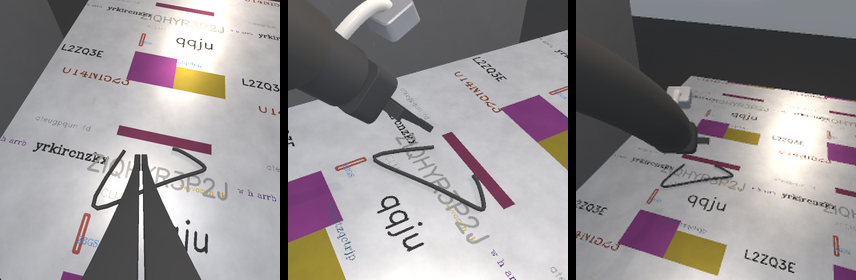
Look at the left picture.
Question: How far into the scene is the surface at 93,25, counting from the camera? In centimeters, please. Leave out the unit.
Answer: 34.4

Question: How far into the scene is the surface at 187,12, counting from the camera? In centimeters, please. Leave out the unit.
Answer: 38.2

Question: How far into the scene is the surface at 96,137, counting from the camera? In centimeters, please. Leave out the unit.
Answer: 23.6

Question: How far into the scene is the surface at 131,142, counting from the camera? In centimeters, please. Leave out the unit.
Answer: 23.6

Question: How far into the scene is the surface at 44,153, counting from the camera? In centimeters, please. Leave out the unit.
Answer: 22.2

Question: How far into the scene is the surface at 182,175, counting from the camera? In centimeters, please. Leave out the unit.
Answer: 21.4

